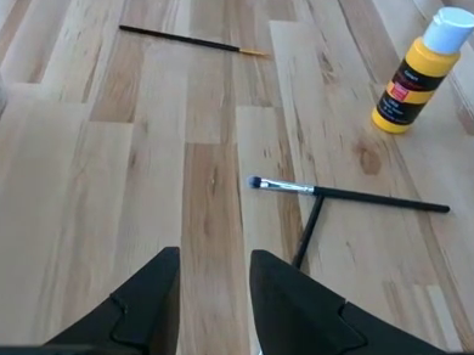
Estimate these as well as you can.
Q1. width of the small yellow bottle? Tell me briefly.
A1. Maybe 3.3 cm.

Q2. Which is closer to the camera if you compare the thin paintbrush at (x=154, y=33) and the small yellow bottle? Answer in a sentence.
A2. It looks like the small yellow bottle is nearer.

